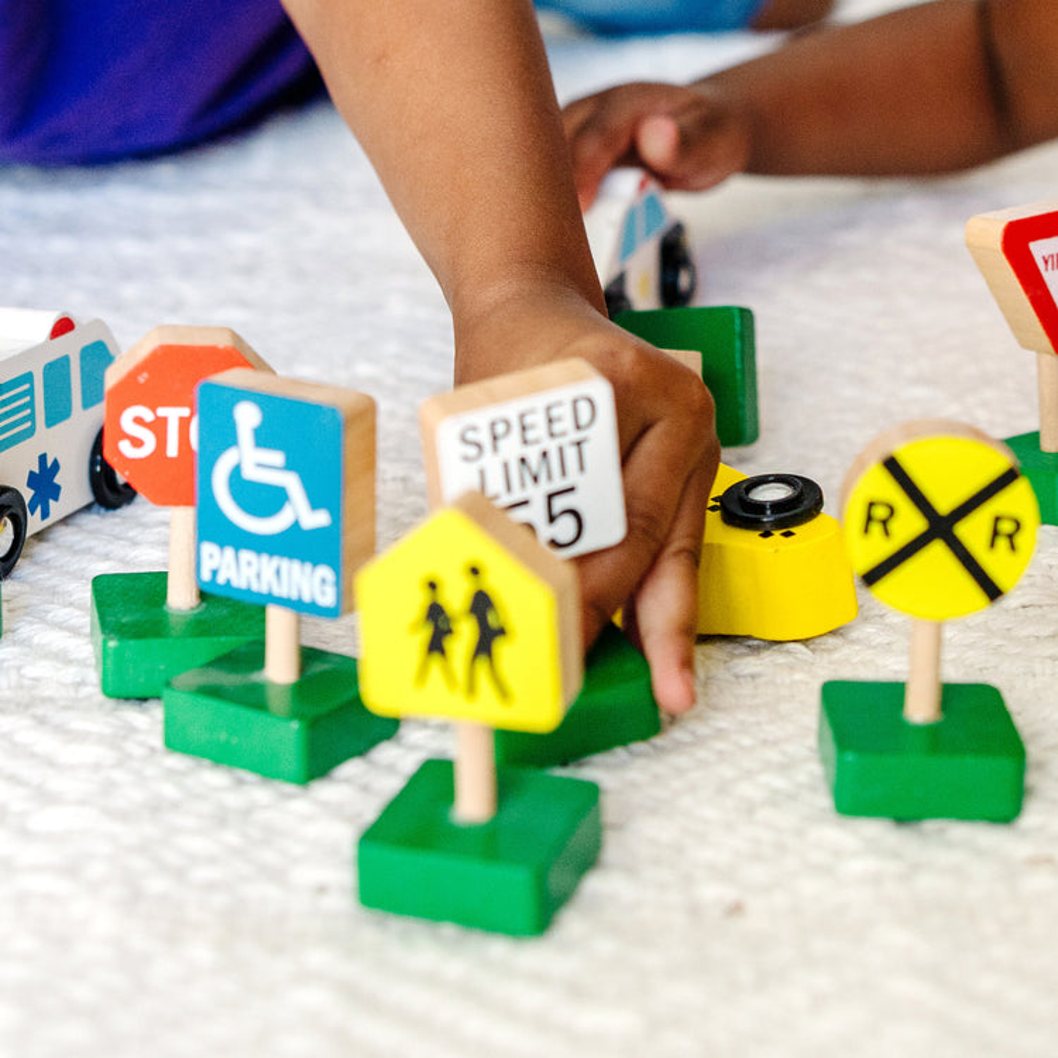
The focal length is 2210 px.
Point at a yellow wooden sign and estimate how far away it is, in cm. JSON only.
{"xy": [471, 624], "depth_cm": 44.2}
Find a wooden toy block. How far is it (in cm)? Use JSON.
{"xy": [484, 679], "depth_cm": 44.3}
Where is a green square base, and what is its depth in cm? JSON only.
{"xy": [481, 854], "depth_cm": 45.2}
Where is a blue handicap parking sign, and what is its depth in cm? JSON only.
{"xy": [270, 500], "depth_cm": 49.5}
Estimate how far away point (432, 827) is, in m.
0.462
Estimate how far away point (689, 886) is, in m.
0.465
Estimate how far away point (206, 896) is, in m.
0.465
